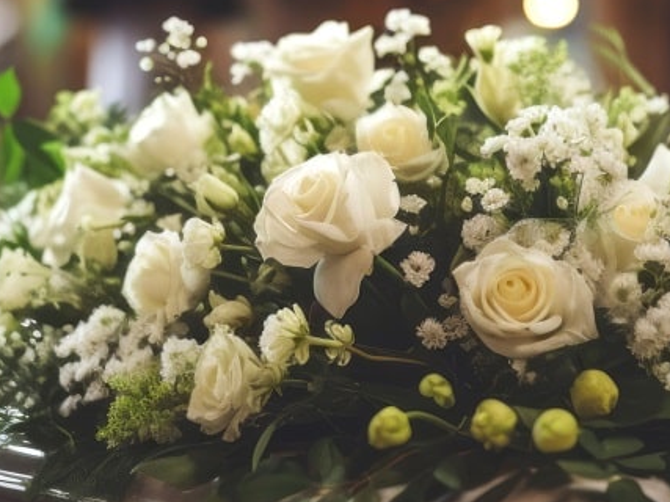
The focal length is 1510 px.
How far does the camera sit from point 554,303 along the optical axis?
117cm

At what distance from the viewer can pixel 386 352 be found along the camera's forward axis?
1281 mm

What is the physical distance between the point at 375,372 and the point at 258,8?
471 inches

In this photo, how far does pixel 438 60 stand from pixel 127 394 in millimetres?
464

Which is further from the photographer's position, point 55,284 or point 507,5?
point 507,5

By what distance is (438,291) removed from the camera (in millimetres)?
1321

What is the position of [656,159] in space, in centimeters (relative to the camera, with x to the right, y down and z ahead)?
(30, -8, 139)

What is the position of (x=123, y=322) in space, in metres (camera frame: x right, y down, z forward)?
(-0.19, 0.07, 1.39)

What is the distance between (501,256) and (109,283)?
448mm

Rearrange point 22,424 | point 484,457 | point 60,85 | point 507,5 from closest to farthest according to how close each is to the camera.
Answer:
1. point 484,457
2. point 22,424
3. point 60,85
4. point 507,5

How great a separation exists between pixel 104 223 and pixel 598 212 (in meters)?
0.49

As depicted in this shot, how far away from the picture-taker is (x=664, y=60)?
1685 cm

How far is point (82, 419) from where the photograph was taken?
4.61 feet

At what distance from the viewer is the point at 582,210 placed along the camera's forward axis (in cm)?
125

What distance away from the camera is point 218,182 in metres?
1.37

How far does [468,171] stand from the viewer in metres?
1.36

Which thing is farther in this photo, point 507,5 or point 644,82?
point 507,5

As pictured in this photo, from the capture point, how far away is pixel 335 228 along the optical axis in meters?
1.18

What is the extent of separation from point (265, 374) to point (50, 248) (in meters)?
0.37

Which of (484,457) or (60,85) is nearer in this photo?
(484,457)

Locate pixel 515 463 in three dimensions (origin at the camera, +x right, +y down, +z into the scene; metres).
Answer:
(0.14, 0.16, 1.17)

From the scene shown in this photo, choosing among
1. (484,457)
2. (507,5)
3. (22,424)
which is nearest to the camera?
(484,457)

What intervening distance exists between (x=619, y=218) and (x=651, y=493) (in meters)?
0.24
